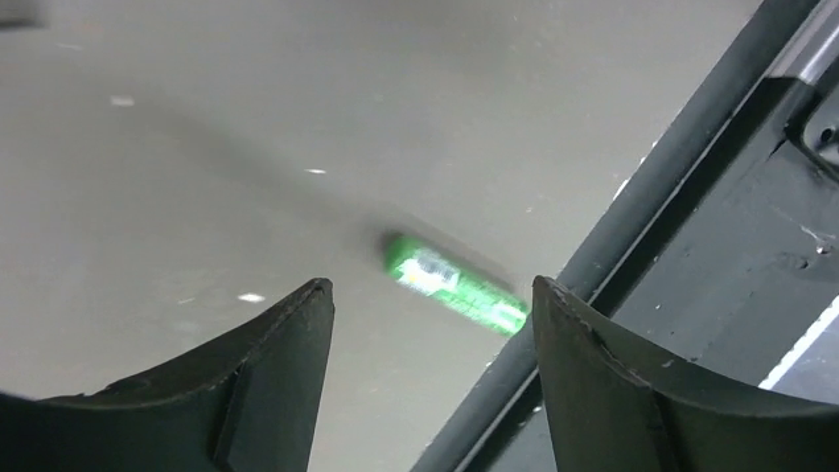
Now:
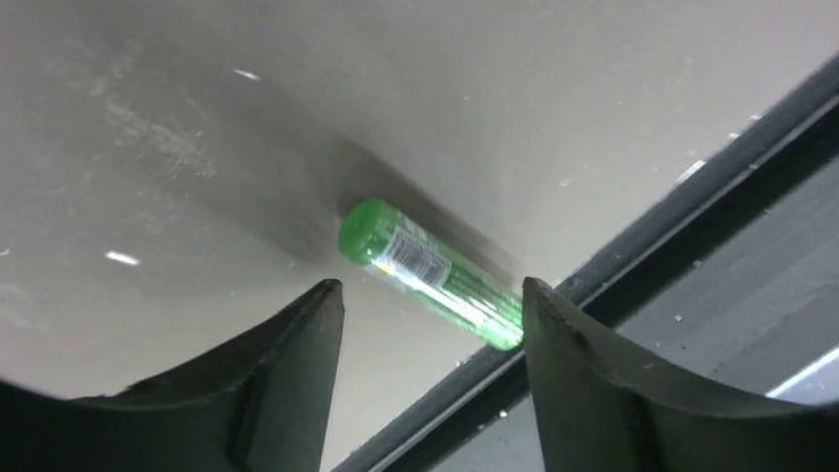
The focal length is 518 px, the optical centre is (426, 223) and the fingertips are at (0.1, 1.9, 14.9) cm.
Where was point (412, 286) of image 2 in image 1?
[432, 290]
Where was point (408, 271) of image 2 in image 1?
[428, 279]
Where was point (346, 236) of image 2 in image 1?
[387, 263]
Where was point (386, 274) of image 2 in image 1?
[413, 283]
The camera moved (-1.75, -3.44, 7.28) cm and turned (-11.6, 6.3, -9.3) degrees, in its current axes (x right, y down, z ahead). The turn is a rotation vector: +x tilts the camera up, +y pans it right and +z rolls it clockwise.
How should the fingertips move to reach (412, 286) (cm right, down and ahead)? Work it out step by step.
Same point in image 1: (432, 290)
Lens distortion: small
With the camera's turn undone = (432, 290) rotated by (11.6, -6.3, 9.3) degrees = (373, 181)
Shift in y = 181 − 286 = -105 px
Pixels from centre = 181 − 223 = -42 px
Depth = (focal length × move down − pixels from centre × move ahead) / shift = (518 × (-3.44) − (-42) × 7.28) / (-105) = (-1781.92 − (-305.76)) / (-105) = -1476.16 / (-105) = 14.1 cm
Right of the camera = (x − centre x) × depth / focal length = (412 − 426) × 14.1 / 518 = -0.4 cm
Down from the camera = (y − centre y) × depth / focal length = (286 − 223) × 14.1 / 518 = 1.7 cm
From the fingertips = (right, down, depth) − fingertips = (-0.4, 1.7, 14.1) − (0.1, 1.9, 14.9) = (-0.5, -0.2, -0.8) cm
Would closing now pinch that exact spot? yes
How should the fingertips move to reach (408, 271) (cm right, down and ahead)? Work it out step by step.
Same point in image 1: (428, 279)
Lens distortion: small
With the camera's turn undone = (428, 279) rotated by (11.6, -6.3, 9.3) degrees = (370, 169)
Shift in y = 169 − 271 = -102 px
Pixels from centre = 169 − 223 = -54 px
Depth = (focal length × move down − pixels from centre × move ahead) / shift = (518 × (-3.44) − (-54) × 7.28) / (-102) = (-1781.92 − (-393.12)) / (-102) = -1388.8 / (-102) = 13.6 cm
Right of the camera = (x − centre x) × depth / focal length = (408 − 426) × 13.6 / 518 = -0.5 cm
Down from the camera = (y − centre y) × depth / focal length = (271 − 223) × 13.6 / 518 = 1.3 cm
From the fingertips = (right, down, depth) − fingertips = (-0.5, 1.3, 13.6) − (0.1, 1.9, 14.9) = (-0.6, -0.6, -1.3) cm
Would closing now pinch that exact spot? maybe
